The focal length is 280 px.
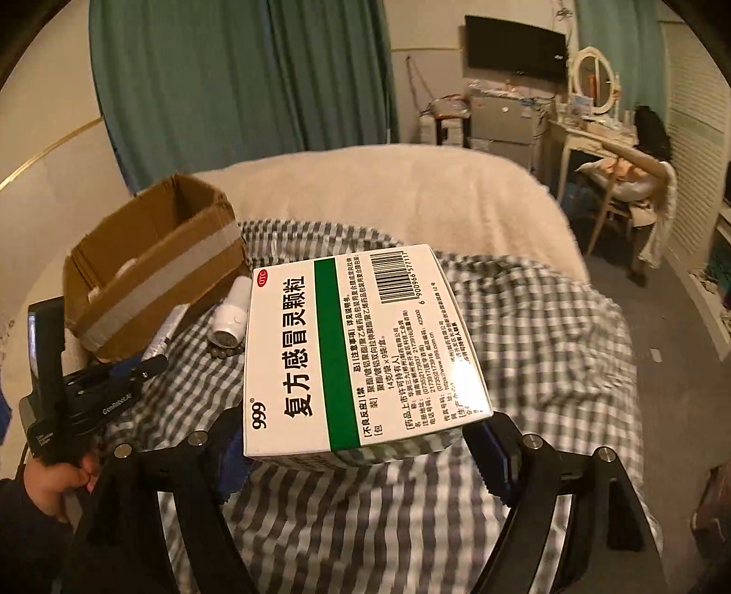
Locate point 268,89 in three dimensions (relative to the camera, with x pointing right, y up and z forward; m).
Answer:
(-0.744, 1.608, 1.675)

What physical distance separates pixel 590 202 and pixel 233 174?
2.005 meters

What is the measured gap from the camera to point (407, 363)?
0.271 feet

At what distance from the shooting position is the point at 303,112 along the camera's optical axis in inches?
77.79

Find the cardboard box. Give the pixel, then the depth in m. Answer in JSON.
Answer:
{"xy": [153, 260], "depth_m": 0.262}

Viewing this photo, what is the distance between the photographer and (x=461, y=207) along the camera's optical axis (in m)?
0.390

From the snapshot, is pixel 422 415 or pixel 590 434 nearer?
pixel 422 415

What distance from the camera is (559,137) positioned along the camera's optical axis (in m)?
1.285

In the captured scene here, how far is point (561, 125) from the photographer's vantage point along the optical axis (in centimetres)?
121.9

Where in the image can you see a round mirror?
(595, 80)

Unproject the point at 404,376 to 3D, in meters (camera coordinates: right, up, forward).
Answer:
(0.011, -0.023, 0.080)

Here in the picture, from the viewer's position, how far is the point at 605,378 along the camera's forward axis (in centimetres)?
19.6

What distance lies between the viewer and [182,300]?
1.048ft

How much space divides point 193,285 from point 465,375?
35.9 cm

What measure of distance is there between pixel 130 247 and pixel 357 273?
526 mm

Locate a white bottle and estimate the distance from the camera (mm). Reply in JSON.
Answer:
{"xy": [232, 315], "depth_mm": 310}

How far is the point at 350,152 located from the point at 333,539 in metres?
0.655

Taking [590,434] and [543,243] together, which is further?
[543,243]

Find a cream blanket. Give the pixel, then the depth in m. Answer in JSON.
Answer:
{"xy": [390, 191], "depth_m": 0.447}

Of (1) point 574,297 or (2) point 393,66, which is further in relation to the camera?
(2) point 393,66

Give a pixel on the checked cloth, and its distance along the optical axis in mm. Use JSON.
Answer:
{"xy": [551, 343], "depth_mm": 237}

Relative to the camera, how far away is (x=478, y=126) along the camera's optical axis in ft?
4.610
